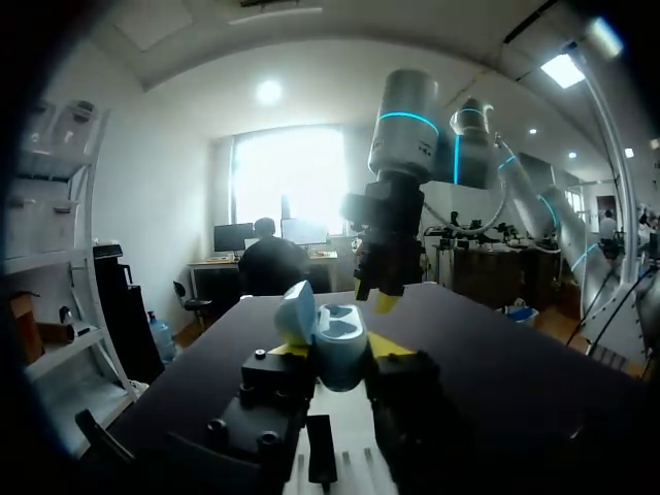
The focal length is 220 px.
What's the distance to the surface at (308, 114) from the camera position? About 236.0 cm from the camera.
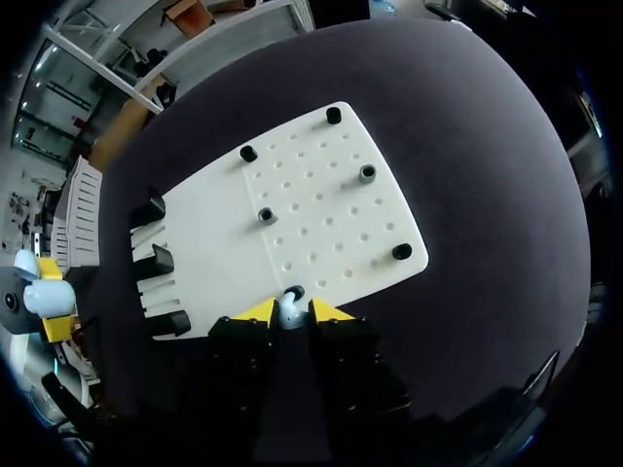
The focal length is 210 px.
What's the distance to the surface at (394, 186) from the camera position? About 14.3 cm from the camera.
